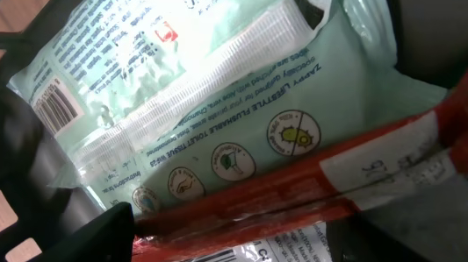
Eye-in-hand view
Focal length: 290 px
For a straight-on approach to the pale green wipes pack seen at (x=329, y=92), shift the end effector 24 mm right and 49 mm up.
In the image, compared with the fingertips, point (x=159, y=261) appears lower.
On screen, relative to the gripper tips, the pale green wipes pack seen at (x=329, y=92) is higher.
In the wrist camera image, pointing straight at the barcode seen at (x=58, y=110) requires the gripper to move up.
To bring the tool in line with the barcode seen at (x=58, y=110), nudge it left.
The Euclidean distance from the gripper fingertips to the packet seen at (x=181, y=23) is 63 mm.
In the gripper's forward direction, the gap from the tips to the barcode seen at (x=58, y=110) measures 19 mm.
